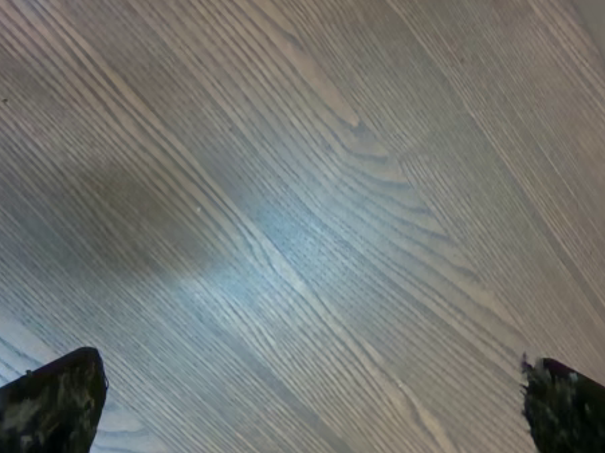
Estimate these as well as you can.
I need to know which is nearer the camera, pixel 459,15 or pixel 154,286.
Pixel 154,286.
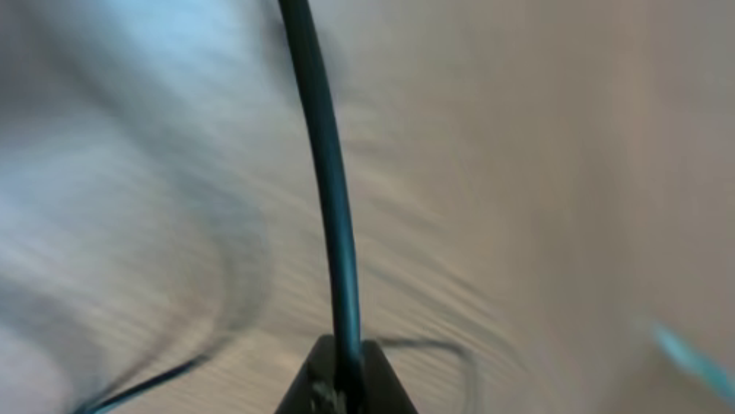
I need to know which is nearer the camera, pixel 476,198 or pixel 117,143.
Pixel 117,143.
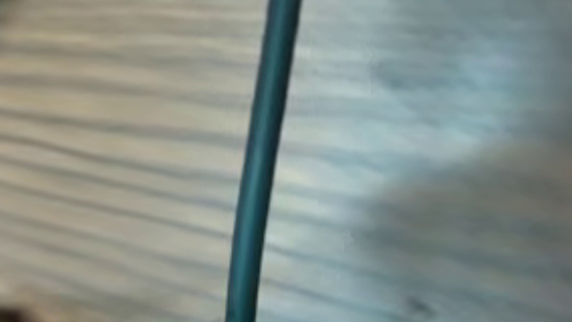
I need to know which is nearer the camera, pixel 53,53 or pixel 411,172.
Pixel 411,172.
